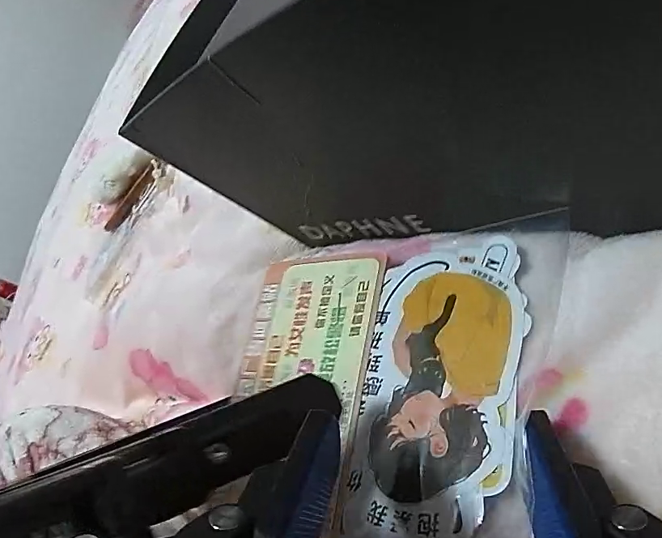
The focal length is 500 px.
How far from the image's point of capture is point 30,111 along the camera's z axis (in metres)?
1.784

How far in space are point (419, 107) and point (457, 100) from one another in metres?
0.011

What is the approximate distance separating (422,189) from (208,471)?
0.349ft

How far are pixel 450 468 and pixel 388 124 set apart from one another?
0.095 meters

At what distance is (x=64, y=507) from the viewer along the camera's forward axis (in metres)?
0.094

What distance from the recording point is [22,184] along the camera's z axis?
1772 mm

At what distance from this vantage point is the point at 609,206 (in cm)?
12.4

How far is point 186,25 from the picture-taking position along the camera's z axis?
0.206 metres

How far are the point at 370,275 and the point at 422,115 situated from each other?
0.068 m

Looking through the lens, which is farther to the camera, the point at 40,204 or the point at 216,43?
the point at 40,204

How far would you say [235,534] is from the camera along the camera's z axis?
74mm

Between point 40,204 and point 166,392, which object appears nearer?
point 166,392

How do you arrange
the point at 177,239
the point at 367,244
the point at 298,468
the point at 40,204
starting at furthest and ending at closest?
the point at 40,204
the point at 177,239
the point at 367,244
the point at 298,468

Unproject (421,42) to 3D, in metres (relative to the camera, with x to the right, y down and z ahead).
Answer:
(0.018, -0.051, 0.103)

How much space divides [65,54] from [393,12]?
7.660 ft

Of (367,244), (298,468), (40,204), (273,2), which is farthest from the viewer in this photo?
(40,204)

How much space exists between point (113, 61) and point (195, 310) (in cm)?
222.2

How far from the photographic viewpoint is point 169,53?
0.201 meters

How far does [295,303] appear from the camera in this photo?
0.197m

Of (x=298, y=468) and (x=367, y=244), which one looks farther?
(x=367, y=244)

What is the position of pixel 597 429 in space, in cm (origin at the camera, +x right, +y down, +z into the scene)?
(6.1, 3.7, 9.9)

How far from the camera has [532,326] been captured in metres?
0.130

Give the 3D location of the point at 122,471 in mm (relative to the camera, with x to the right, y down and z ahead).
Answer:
(-50, 45, 102)
